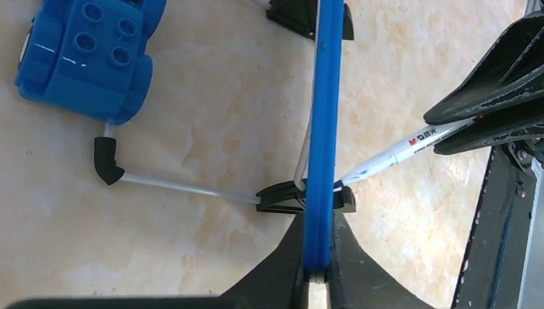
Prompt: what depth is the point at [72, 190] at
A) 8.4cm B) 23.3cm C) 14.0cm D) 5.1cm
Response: B) 23.3cm

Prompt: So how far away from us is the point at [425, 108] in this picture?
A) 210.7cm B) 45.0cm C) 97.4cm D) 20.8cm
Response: B) 45.0cm

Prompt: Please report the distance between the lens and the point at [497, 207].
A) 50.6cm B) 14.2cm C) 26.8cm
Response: A) 50.6cm

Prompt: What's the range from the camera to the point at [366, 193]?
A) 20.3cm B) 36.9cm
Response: B) 36.9cm

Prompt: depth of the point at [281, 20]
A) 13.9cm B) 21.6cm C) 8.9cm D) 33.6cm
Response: D) 33.6cm

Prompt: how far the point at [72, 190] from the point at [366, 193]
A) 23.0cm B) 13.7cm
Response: A) 23.0cm

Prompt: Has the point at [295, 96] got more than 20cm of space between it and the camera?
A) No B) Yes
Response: B) Yes

